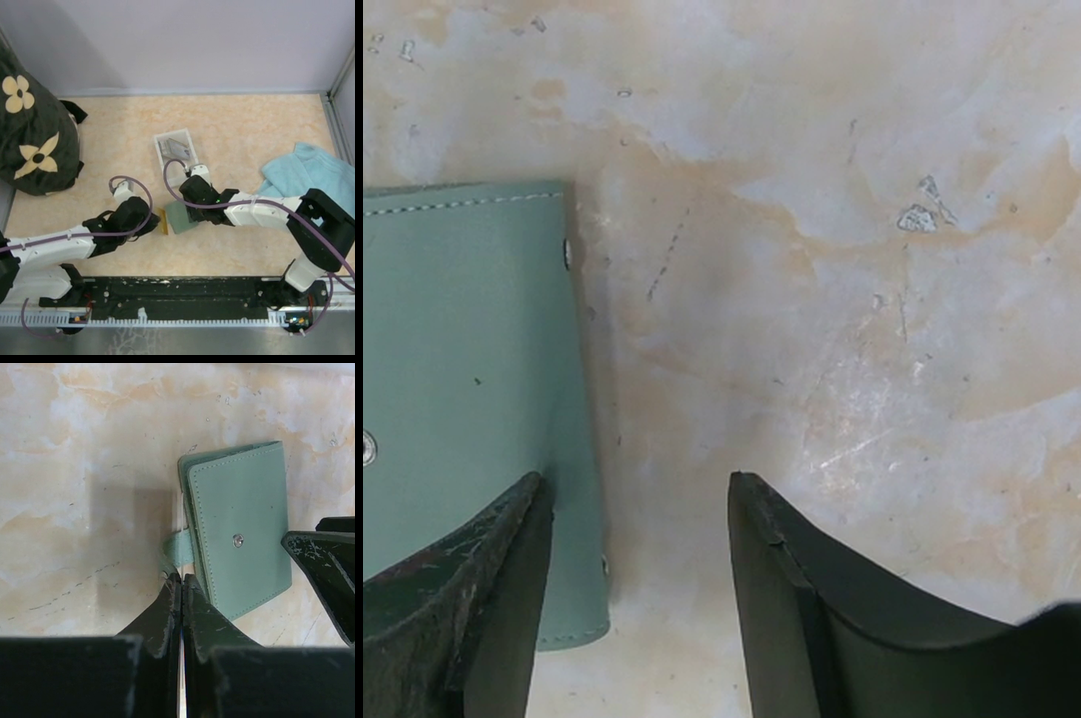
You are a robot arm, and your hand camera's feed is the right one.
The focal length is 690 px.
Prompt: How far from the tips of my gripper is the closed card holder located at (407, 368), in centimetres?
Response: 5.6

